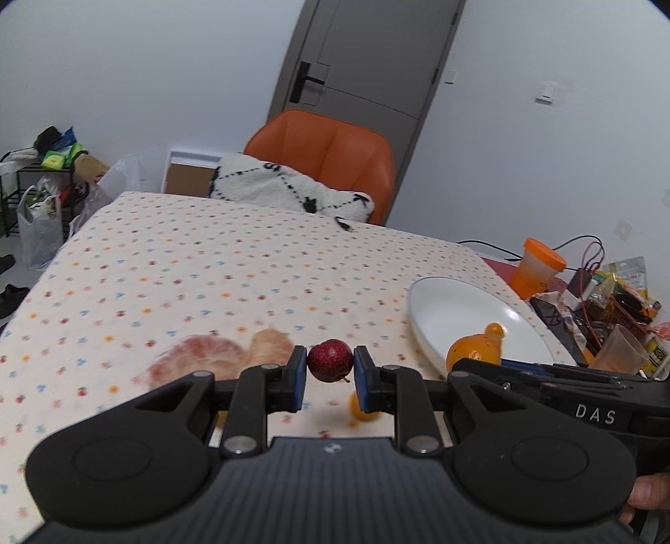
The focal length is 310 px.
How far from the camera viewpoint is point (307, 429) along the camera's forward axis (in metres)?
0.202

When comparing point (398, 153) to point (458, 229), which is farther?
point (398, 153)

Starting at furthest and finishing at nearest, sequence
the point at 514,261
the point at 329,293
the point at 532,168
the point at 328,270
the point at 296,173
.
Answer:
1. the point at 532,168
2. the point at 296,173
3. the point at 514,261
4. the point at 328,270
5. the point at 329,293

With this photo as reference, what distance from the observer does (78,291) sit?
22.4 cm

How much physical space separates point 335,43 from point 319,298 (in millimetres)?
1588

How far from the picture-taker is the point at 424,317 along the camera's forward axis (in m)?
0.343

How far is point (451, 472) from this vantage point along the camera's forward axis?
0.050m

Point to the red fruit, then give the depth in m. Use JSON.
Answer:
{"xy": [330, 360], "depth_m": 0.141}

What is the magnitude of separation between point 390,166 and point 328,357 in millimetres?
865

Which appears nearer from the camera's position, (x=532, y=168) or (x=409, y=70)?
(x=532, y=168)

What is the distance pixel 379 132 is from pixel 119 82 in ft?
4.950

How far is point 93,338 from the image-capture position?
0.194 metres

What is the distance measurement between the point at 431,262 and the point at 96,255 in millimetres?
505

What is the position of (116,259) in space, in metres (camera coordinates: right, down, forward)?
(-0.236, -0.022, 0.282)

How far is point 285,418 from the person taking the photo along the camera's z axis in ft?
0.672

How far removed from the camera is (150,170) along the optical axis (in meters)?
1.428

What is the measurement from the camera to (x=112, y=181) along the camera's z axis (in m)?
1.183

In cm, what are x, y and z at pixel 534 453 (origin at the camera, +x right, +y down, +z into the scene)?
(4.2, 3.7, 4.8)
